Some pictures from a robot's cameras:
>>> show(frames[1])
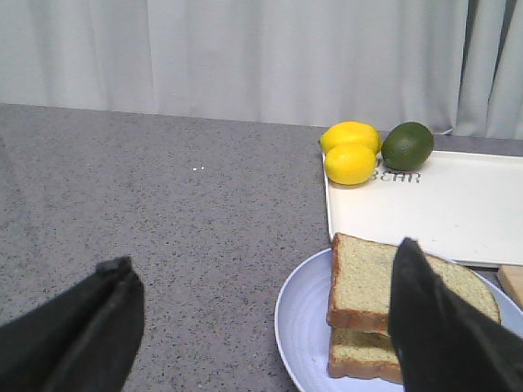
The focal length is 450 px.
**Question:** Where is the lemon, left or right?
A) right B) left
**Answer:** A

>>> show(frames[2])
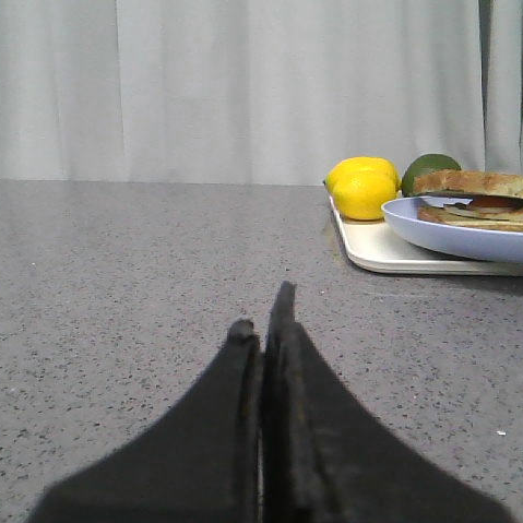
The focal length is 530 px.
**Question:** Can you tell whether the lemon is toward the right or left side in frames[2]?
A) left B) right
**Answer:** B

